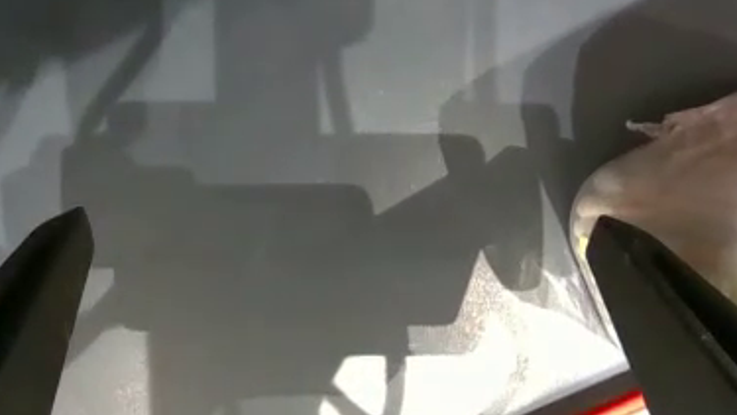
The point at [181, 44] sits 15.2 cm from the camera.
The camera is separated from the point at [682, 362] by 10.1 cm.
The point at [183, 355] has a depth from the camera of 15.6 cm.
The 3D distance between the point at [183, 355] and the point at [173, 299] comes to 1.4 cm.
